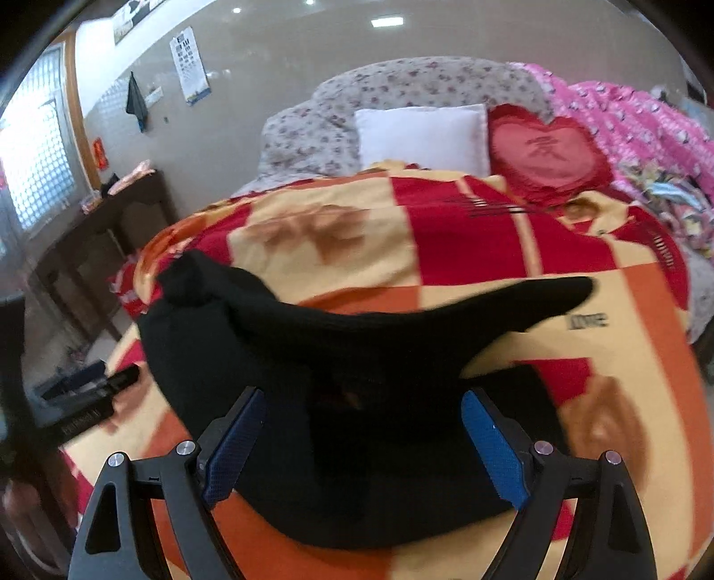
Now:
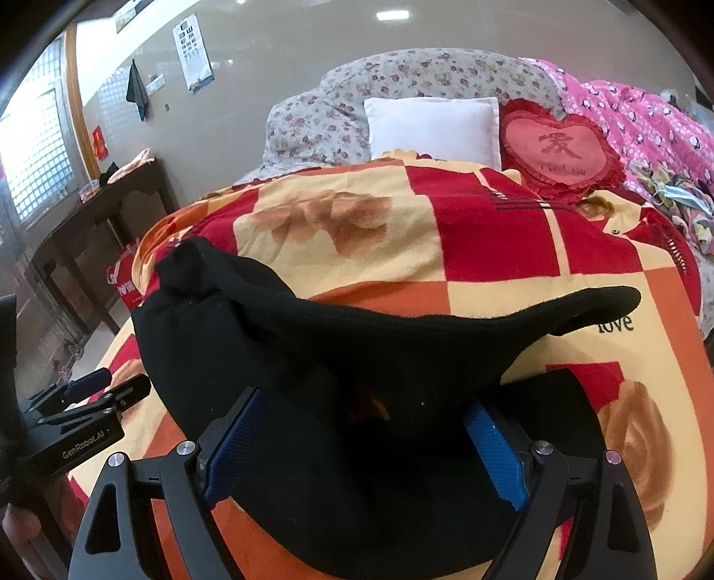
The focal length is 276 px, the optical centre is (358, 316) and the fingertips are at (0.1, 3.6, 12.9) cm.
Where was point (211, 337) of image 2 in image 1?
[207, 341]
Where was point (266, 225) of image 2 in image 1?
[257, 238]
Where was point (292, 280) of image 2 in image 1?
[281, 287]
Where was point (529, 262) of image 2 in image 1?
[501, 264]
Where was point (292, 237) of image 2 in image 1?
[281, 248]
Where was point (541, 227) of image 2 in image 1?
[514, 230]
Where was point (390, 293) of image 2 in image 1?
[368, 298]
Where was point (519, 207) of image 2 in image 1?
[491, 213]
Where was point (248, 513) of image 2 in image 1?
[248, 501]
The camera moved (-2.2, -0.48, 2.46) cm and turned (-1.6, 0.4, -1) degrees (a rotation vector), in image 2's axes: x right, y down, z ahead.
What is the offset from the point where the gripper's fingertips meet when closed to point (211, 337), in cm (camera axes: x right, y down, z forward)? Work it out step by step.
Match in image 1: (207, 341)
Lens distortion: too large to triangulate
Estimated depth ≈ 24.3 cm
Right of the camera ≈ -14.5 cm
Down from the camera ≈ 2.0 cm
Offset = (right, down, depth) - fingertips = (-14.5, 2.0, 24.3) - (0.1, 3.6, 12.9) = (-14.6, -1.6, 11.4) cm
If I closed now, would that point be between the fingertips? no
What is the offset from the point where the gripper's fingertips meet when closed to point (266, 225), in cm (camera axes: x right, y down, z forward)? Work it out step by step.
Match in image 1: (257, 238)
Lens distortion: small
With the camera's turn undone = (257, 238) rotated by (1.6, -0.4, 1) degrees = (255, 228)
Shift in x = 255 - 266 = -11 px
Pixels from centre = 255 - 358 = -103 px
Depth = (focal length * move right - pixels from centre * move ahead) / shift = (276 * (-2.2) - (-103) * 2.46) / (-11) = (-607.2 - (-253.38)) / (-11) = -353.82 / (-11) = 32.2 cm
Right of the camera ≈ -11.7 cm
Down from the camera ≈ -11.6 cm
Offset = (right, down, depth) - fingertips = (-11.7, -11.6, 32.2) - (0.1, 3.6, 12.9) = (-11.8, -15.2, 19.3) cm
If I closed now, would that point be between the fingertips? no
